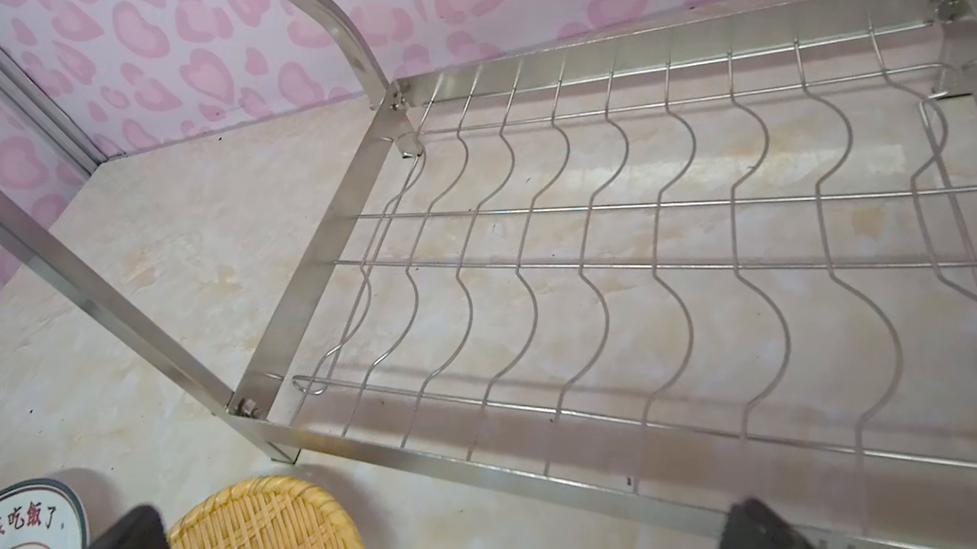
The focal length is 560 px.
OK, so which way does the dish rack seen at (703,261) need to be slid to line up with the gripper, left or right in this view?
Left
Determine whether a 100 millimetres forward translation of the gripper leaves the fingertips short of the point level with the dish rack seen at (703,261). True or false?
True
